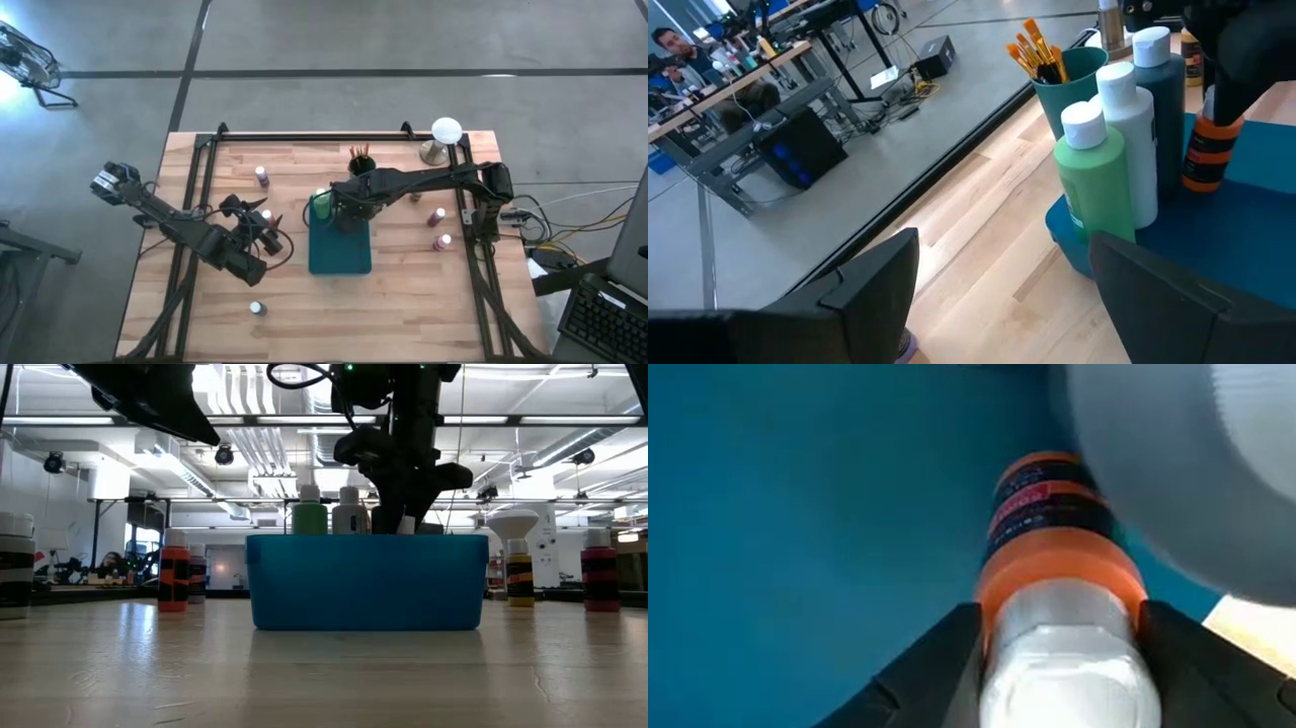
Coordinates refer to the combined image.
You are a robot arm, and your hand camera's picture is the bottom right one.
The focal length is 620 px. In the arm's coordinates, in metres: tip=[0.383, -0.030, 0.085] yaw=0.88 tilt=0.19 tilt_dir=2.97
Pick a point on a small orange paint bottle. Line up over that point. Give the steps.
Small orange paint bottle: pixel (1056, 603)
Going straight down, the gripper lands at: (1075, 633)
Offset right in the image ≈ -0.003 m
Offset up in the image ≈ 0.009 m
Image right, in the arm's axes = (cos(yaw), sin(yaw)) = (cos(0.88), sin(0.88)) = (0.637, 0.771)
Image up, in the arm's axes = (-sin(yaw), cos(yaw)) = (-0.771, 0.637)
Move = offset right * image right + offset up * image up = -0.003 * (0.637, 0.771) + 0.009 * (-0.771, 0.637) = (-0.009, 0.003) m
New position = tip + move = (0.383, -0.030) + (-0.009, 0.003) = (0.374, -0.027) m
Length of the move = sqrt((-0.009)^2 + 0.003^2) = 0.009 m
Lined up before moving (within 0.02 m)? 0.009 < 0.02, so yes
